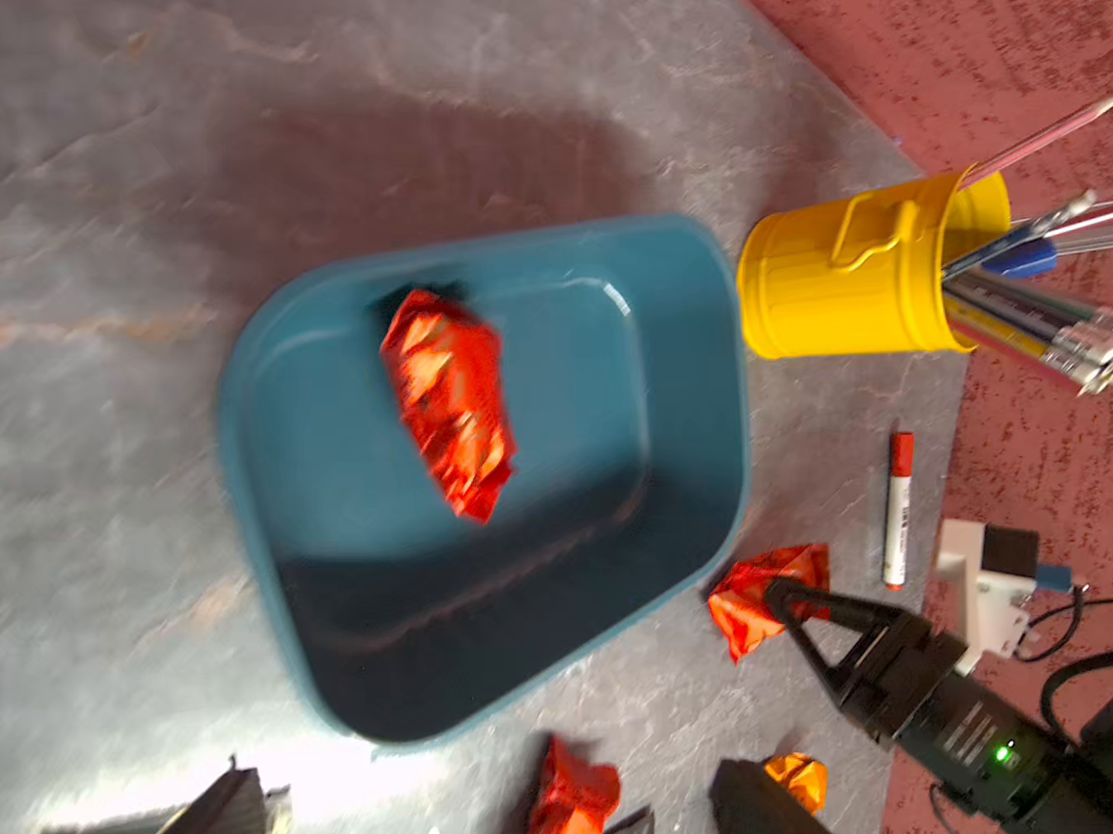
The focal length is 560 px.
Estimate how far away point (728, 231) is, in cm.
36.2
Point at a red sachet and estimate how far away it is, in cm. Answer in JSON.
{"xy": [439, 348], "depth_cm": 21.4}
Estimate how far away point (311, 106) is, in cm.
21.9
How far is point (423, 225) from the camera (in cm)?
25.0
